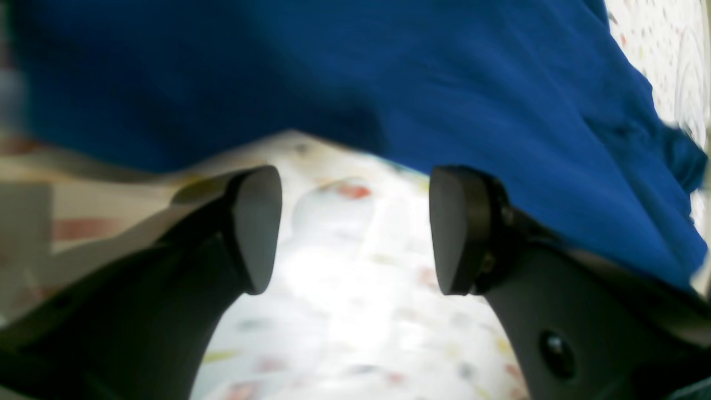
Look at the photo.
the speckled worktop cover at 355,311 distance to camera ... 14.9 cm.
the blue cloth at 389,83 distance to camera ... 14.0 cm.
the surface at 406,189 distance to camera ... 15.5 cm.
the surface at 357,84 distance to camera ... 13.2 cm.
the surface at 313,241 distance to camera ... 13.2 cm.
